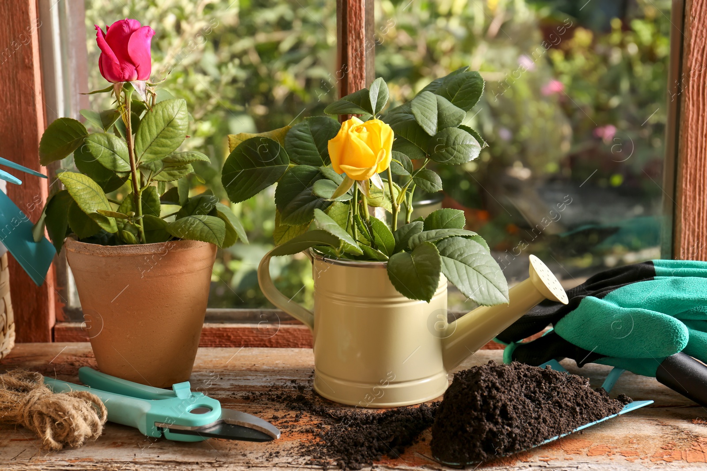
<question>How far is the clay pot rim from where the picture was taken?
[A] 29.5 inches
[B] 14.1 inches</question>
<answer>A</answer>
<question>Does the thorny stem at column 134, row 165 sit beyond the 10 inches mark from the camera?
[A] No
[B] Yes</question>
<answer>B</answer>
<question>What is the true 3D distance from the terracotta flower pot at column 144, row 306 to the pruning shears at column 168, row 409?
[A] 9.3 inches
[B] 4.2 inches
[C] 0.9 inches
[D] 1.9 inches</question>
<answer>B</answer>
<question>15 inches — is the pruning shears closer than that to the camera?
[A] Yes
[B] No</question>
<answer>B</answer>
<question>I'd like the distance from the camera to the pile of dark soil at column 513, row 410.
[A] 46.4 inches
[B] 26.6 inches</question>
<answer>B</answer>
